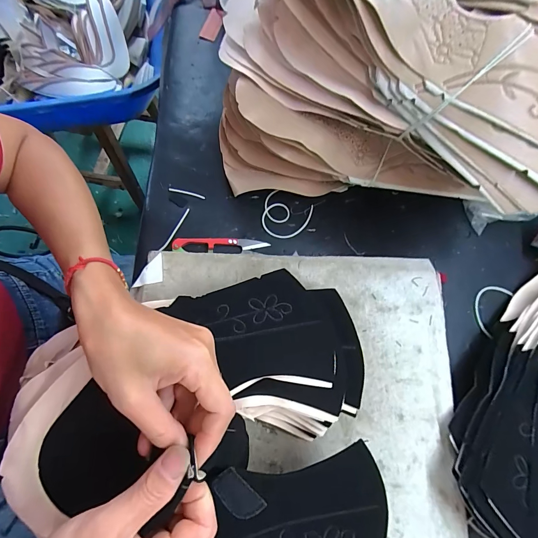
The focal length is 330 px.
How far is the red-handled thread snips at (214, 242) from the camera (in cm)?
35.4
